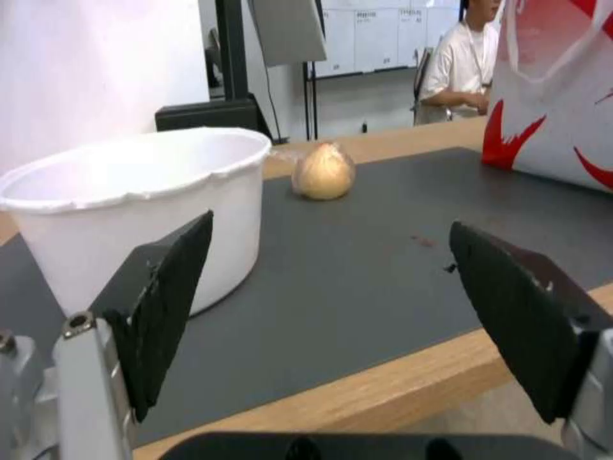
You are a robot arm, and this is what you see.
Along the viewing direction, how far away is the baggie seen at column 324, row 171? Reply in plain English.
437 mm, roughly.
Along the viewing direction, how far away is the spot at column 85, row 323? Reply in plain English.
72 mm, roughly.
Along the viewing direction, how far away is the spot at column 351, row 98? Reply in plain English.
3105 mm, roughly.
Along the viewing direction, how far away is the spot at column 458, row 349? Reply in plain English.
217 mm, roughly.
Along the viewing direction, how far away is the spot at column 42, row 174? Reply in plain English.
296 mm, roughly.
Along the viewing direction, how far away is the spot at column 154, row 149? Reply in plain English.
386 mm, roughly.
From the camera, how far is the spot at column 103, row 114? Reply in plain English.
Somewhere near 679 mm.
